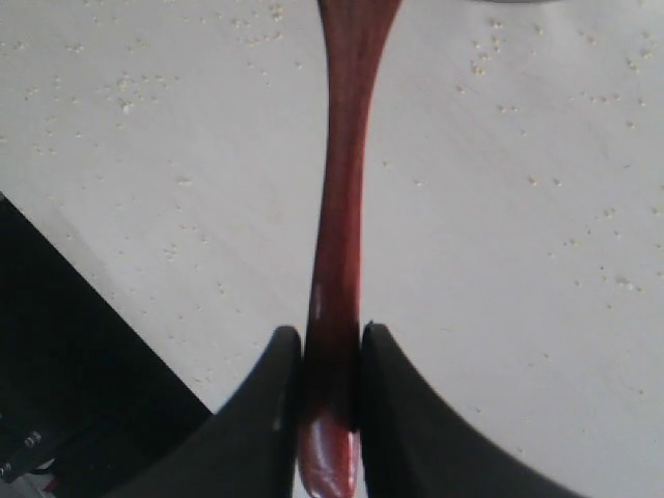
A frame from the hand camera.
how far away is the handle seen at 342,208 from the camera in this shot
No need to be exact. Spell it out. Answer: five inches
Report the depth value at pixel 404,164. No need to be exact. Spell it out. Answer: nine inches
Estimate the true distance between pixel 405,241 and pixel 535,391. No need to be exact. Spell it out. Answer: four inches
Where along the depth axis is pixel 162,438, counting from the camera? No need to be exact. Spell it out. Answer: thirteen inches
From the camera's point of view, is pixel 405,241 or pixel 490,450 farther away? Answer: pixel 405,241
